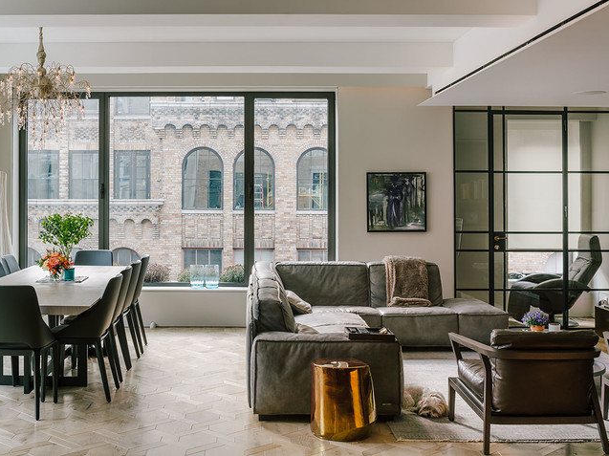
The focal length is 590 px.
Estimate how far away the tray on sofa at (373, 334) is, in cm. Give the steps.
Endpoints: (345, 332), (394, 334)
Actual size ~ 32.2 cm
Apparent size = sqrt((394 - 345)**2 + (334 - 332)**2) = 49 px
Distance = focal length * actual size / apparent size = 590 * 32.2 / 49 = 387.7 cm
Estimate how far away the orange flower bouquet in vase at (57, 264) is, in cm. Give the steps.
Endpoints: (43, 256), (65, 278)
Actual size ~ 26.7 cm
Apparent size = sqrt((65 - 43)**2 + (278 - 256)**2) = 31 px
Distance = focal length * actual size / apparent size = 590 * 26.7 / 31 = 508.2 cm
